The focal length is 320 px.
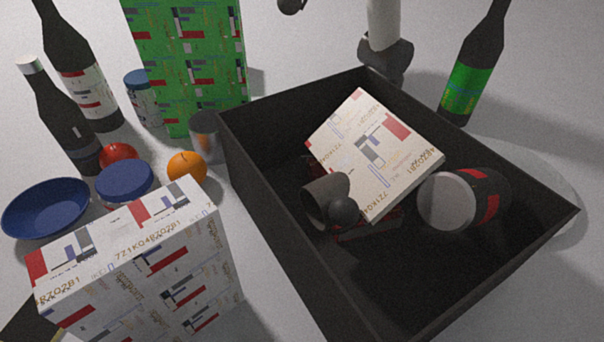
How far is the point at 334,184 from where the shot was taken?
43.8cm

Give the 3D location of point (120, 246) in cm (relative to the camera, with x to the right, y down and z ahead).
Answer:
(-15.8, 6.6, 27.8)

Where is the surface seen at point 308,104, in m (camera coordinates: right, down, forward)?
(0.011, -0.123, 0.588)

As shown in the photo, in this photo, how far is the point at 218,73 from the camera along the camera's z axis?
604 millimetres

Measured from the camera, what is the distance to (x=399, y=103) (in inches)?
22.10

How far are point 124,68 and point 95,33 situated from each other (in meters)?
0.300

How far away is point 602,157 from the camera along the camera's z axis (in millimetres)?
686

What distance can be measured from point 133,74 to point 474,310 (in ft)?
2.508

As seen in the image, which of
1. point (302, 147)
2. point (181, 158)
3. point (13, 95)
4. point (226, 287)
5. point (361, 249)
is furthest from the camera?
point (13, 95)

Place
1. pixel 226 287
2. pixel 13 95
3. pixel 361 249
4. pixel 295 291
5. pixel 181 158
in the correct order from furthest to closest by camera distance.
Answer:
pixel 13 95 → pixel 181 158 → pixel 361 249 → pixel 295 291 → pixel 226 287

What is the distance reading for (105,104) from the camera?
68.5cm

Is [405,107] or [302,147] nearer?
[405,107]

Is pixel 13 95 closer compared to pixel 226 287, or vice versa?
pixel 226 287

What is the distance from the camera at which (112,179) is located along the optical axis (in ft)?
1.441

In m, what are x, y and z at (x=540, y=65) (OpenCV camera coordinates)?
(0.720, -0.317, 0.961)

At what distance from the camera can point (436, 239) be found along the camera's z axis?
538mm

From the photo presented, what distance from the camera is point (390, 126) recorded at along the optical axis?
1.436 feet

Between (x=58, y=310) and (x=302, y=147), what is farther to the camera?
(x=302, y=147)

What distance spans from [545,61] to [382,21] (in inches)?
25.23

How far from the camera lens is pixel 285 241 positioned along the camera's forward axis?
0.420m

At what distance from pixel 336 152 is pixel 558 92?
2.519 feet

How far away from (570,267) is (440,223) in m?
0.303

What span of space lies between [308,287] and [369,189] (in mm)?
149
